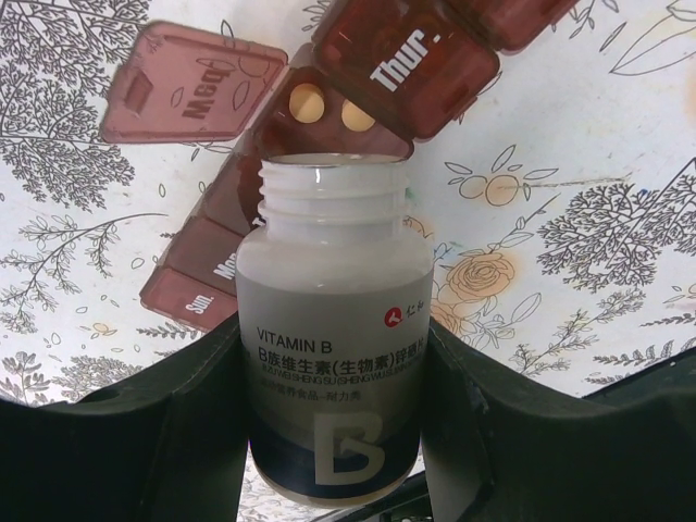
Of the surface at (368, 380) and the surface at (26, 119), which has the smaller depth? the surface at (368, 380)
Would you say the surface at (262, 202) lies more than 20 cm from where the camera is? no
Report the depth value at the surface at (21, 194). 15.9 cm
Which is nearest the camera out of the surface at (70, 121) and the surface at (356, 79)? the surface at (356, 79)
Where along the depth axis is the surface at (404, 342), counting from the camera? 9.7 cm
